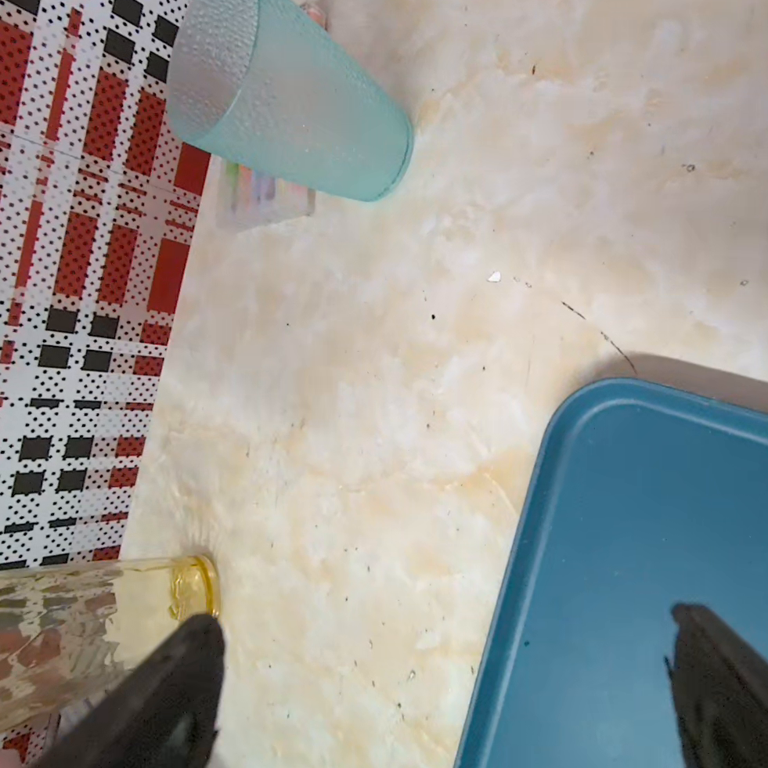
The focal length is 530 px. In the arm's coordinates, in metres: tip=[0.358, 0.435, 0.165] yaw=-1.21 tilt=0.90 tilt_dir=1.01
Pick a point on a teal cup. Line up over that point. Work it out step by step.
Teal cup: at (272, 101)
Spot straight below the gripper: (667, 561)
Error right in the image ≈ -0.127 m
Error up in the image ≈ 0.184 m
Image right, in the arm's axes = (cos(yaw), sin(yaw)) = (cos(-1.21), sin(-1.21)) = (0.353, -0.936)
Image up, in the arm's axes = (-sin(yaw), cos(yaw)) = (0.936, 0.353)
Move = error right · image right + error up · image up = -0.127 · (0.353, -0.936) + 0.184 · (0.936, 0.353) = (0.127, 0.184) m
New position = tip + move = (0.358, 0.435) + (0.127, 0.184) = (0.485, 0.619) m
Length of the move = √(0.127² + 0.184²) = 0.224 m
Lined up before the move (within 0.02 m)? 0.224 ≥ 0.02, so no
